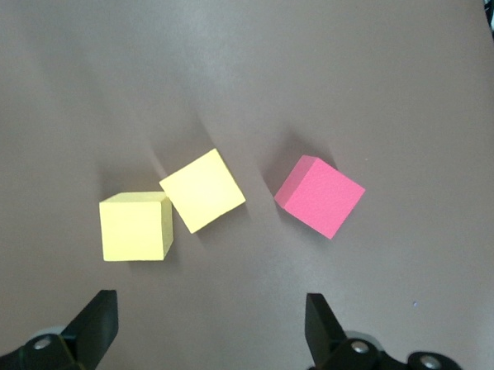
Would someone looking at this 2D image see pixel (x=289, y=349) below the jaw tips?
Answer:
yes
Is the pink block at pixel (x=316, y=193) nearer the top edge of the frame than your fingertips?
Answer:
yes
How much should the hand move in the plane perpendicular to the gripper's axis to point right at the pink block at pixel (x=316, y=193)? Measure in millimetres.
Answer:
93 right and 44 up
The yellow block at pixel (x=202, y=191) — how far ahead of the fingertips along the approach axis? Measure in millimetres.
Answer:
153
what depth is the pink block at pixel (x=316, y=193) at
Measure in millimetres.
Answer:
315
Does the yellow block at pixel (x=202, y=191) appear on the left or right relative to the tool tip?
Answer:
left
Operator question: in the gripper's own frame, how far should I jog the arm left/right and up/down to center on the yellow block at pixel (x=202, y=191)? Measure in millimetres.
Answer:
19 left and 46 up
